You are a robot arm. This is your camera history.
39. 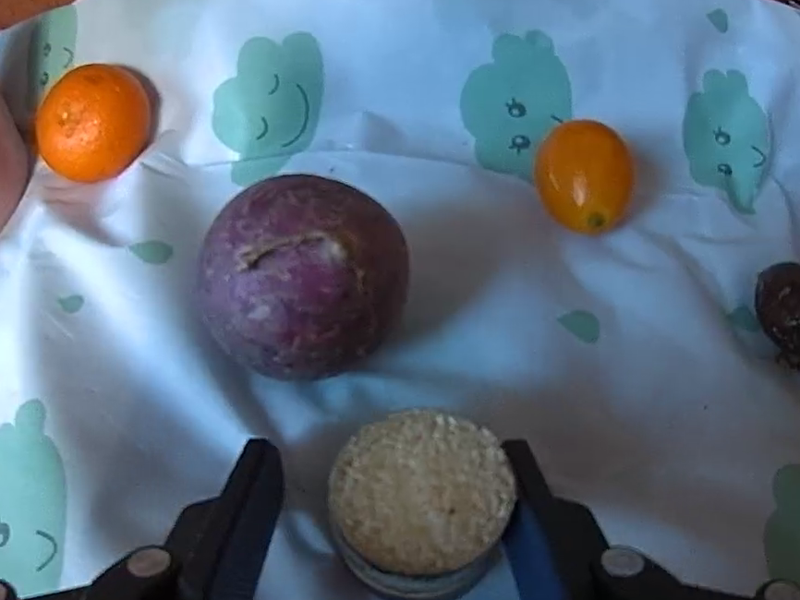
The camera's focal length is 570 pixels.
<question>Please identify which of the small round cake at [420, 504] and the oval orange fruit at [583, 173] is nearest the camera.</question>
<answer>the small round cake</answer>
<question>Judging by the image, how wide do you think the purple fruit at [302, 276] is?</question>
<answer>47 mm</answer>
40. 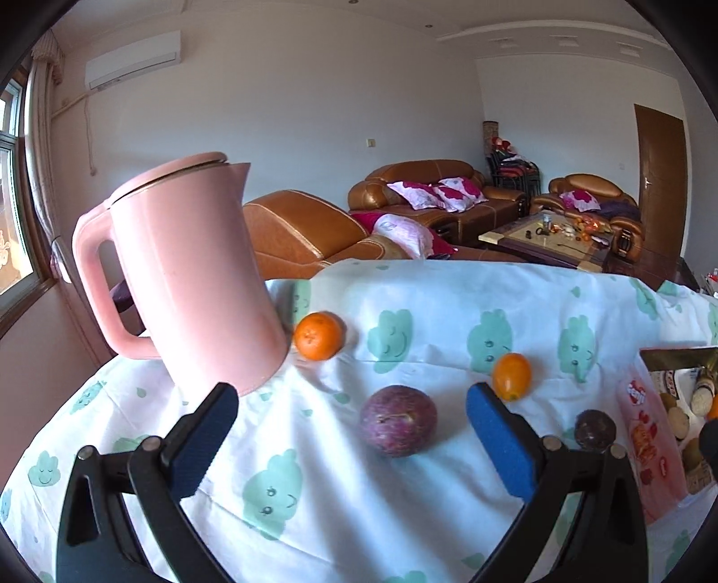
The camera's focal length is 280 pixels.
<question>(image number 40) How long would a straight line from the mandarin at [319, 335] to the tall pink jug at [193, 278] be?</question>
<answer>125 mm</answer>
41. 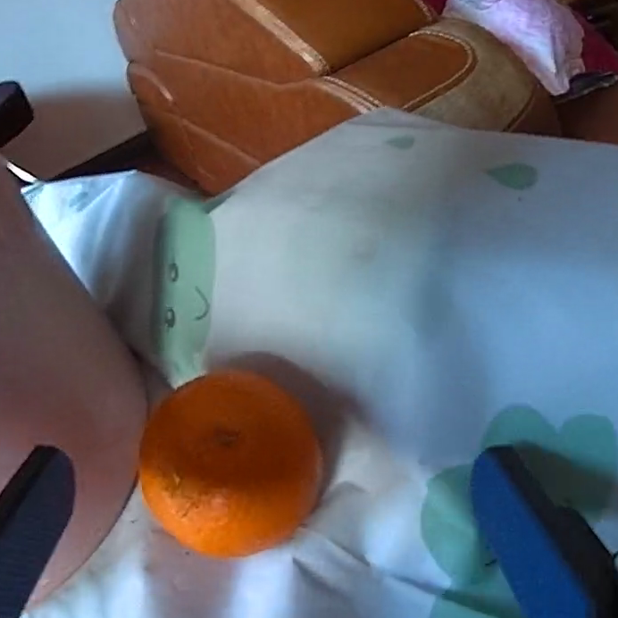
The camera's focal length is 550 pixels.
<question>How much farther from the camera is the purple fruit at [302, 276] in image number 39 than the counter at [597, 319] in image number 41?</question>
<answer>21 mm</answer>
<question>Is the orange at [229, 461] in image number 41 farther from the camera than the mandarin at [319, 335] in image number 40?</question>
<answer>no</answer>
